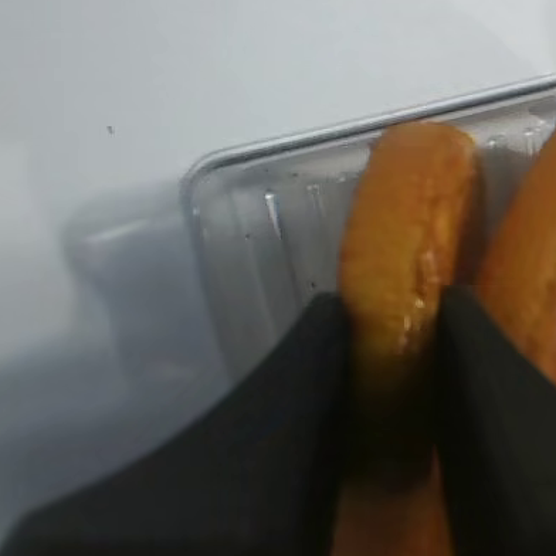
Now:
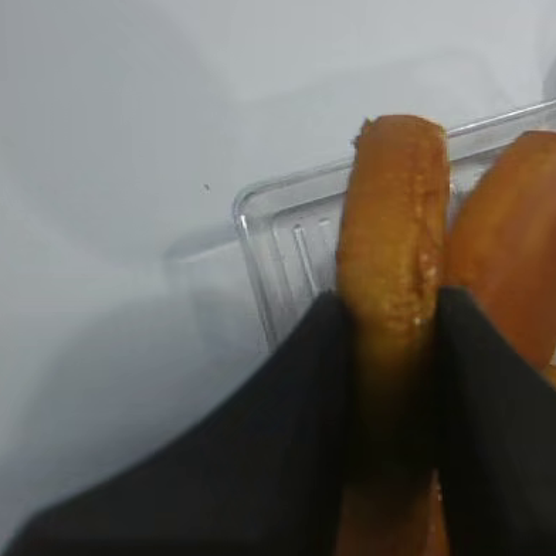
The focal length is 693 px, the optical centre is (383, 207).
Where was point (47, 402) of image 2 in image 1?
out of view
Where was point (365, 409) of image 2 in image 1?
on the gripper
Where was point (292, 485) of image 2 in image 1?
on the gripper
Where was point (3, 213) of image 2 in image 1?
out of view
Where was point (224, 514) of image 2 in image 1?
on the gripper
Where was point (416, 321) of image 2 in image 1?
moved
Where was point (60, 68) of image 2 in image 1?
out of view
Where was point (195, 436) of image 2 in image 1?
on the gripper
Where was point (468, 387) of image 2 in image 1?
on the gripper
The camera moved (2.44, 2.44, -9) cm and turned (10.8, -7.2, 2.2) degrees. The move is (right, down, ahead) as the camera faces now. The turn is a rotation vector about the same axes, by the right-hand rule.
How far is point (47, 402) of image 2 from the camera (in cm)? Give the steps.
In image 1: out of view, so can't triangulate
Depth ≈ 27.4 cm
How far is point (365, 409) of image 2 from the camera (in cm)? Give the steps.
In image 1: it moves with the camera, so can't triangulate
Depth ≈ 10.7 cm
